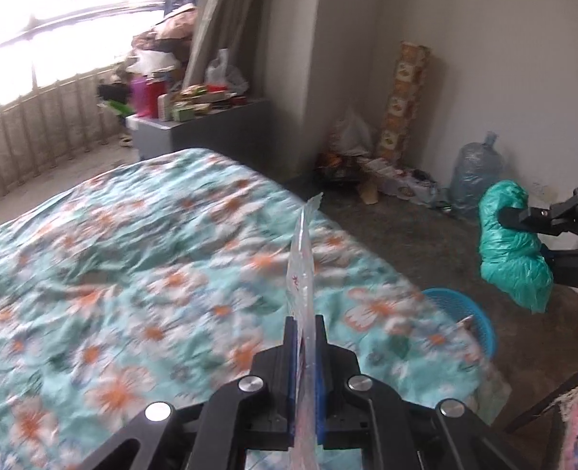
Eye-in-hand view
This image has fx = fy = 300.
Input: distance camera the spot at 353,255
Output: 34.8 centimeters
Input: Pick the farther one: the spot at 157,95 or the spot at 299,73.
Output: the spot at 299,73
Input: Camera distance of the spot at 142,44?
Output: 128.0 centimeters
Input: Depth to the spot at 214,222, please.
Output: 37.1 centimeters
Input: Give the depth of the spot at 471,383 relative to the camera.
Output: 23.0 centimeters
